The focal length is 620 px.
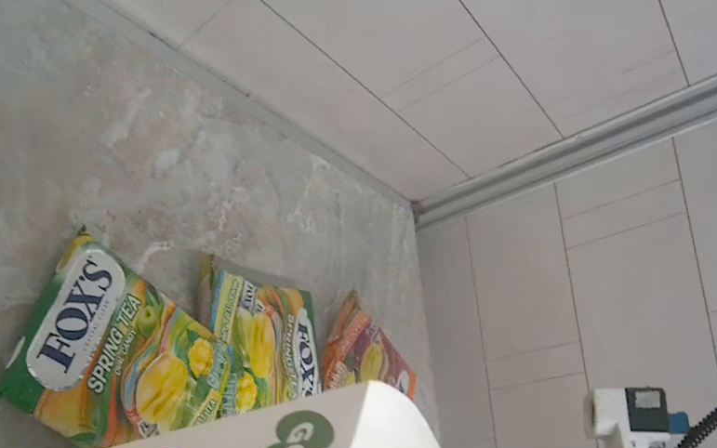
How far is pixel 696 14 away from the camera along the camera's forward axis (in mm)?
714

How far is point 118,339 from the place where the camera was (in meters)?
0.382

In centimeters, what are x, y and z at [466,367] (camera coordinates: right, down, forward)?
(14.7, 19.5, 88.6)

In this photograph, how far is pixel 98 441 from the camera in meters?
0.349

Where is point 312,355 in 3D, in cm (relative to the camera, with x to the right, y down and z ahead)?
(-4.5, 11.7, 57.4)

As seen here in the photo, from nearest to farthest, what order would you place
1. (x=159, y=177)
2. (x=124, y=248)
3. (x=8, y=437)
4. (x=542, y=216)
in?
(x=8, y=437) < (x=124, y=248) < (x=159, y=177) < (x=542, y=216)

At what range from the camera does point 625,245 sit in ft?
2.714

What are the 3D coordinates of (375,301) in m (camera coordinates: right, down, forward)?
(0.016, 0.092, 0.754)

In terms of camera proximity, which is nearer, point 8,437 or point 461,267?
point 8,437

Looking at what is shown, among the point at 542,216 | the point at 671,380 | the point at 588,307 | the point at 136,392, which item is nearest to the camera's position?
the point at 136,392

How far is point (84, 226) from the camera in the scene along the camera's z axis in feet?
1.363

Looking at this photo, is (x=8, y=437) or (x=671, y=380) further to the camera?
(x=671, y=380)

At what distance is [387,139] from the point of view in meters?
0.820

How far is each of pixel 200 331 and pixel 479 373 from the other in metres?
0.528

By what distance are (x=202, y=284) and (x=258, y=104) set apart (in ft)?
0.766

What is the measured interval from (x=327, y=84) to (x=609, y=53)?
0.291 meters

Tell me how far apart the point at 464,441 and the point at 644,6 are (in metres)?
0.502

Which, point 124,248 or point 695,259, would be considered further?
point 695,259

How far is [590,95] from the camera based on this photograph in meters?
0.808

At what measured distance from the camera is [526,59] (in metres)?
0.730

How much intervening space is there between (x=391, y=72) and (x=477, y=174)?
0.885 ft

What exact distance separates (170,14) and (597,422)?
0.466 metres

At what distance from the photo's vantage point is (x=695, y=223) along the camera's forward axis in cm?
79.7
